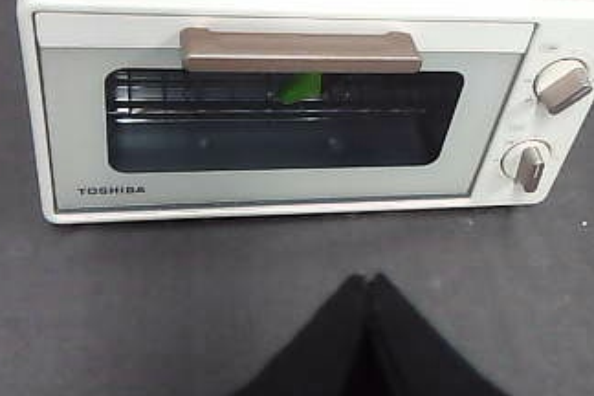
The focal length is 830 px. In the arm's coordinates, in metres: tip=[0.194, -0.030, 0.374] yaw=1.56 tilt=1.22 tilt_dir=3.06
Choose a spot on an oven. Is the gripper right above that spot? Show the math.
Oven: at (318, 44)
Where the gripper would land: below the image
Offset right in the image ≈ 0.003 m
Offset up in the image ≈ 0.311 m
Image right, in the arm's axes = (cos(yaw), sin(yaw)) = (cos(1.56), sin(1.56)) = (0.011, 1.000)
Image up, in the arm's axes = (-sin(yaw), cos(yaw)) = (-1.000, 0.011)
Move = offset right * image right + offset up * image up = 0.003 * (0.011, 1.000) + 0.311 * (-1.000, 0.011) = (-0.311, 0.006) m
New position = tip + move = (0.194, -0.030) + (-0.311, 0.006) = (-0.117, -0.024) m
Length of the move = sqrt((-0.311)^2 + 0.006^2) = 0.311 m
Lined up (within 0.02 m)? 0.311 >= 0.02, so no
